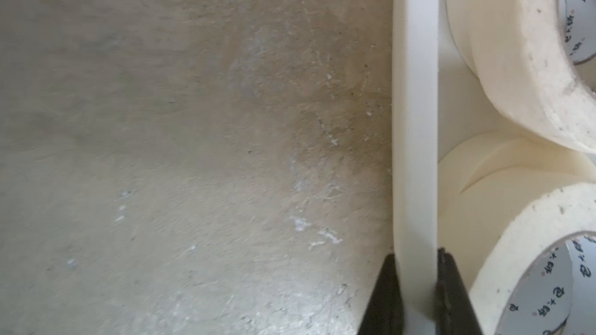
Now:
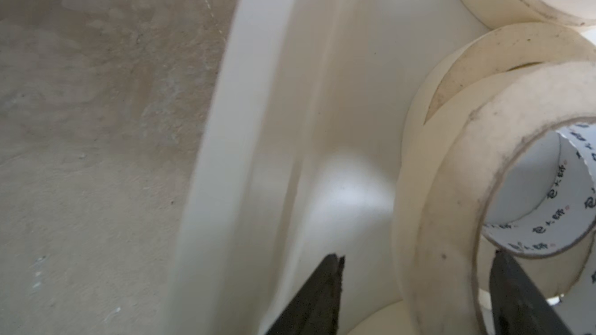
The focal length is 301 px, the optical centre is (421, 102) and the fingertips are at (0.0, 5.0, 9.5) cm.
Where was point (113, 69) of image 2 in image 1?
[207, 23]
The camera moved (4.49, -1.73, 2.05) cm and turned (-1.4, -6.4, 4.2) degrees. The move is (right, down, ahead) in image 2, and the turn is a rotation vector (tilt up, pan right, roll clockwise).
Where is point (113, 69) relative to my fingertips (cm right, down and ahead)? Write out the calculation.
In image 1: (207, 23)
Lens distortion: small
Without the rotation = (207, 23) rotated by (1.4, 6.4, -4.2) degrees = (248, 35)
Parallax in x = 248 - 113 = 135 px
Pixels from centre = 248 - 421 = -173 px
Depth = (focal length × move right - pixels from centre × move ahead) / parallax = (301 × 4.49 - (-173) × 2.05) / 135 = (1351.49 - (-354.65)) / 135 = 1706.14 / 135 = 12.6 cm
Right of the camera = (x - centre x) × depth / focal length = (113 - 421) × 12.6 / 301 = -12.9 cm
Down from the camera = (y - centre y) × depth / focal length = (69 - 102) × 12.6 / 301 = -1.4 cm
From the fingertips = (right, down, depth) - fingertips = (-12.9, -1.4, 12.6) - (0.0, 5.0, 9.5) = (-12.9, -6.4, 3.1) cm
Between the fingers? no
